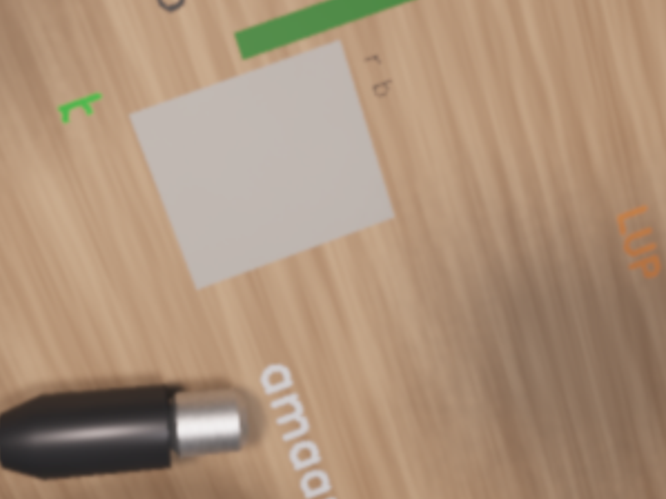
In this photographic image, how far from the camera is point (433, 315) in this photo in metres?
0.16

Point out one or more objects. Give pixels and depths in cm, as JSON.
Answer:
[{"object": "plug", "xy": [116, 431], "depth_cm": 13.6}]

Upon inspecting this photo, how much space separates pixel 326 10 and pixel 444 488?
0.10 metres

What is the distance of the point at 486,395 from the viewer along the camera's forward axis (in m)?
0.16

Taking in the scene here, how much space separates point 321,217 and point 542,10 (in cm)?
5.4

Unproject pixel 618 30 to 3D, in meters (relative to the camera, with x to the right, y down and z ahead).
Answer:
(0.052, -0.040, 0.155)

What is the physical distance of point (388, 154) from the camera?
5.95 inches

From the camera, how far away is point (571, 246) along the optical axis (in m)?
0.16

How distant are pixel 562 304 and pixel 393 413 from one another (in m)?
0.04

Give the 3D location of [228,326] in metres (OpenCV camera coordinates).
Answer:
(-0.020, 0.014, 0.151)

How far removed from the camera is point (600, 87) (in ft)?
0.51

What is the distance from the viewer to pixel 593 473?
17.2 centimetres

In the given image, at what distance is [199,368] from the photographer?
152 millimetres

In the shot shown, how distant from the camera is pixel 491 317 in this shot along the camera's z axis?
0.16 meters
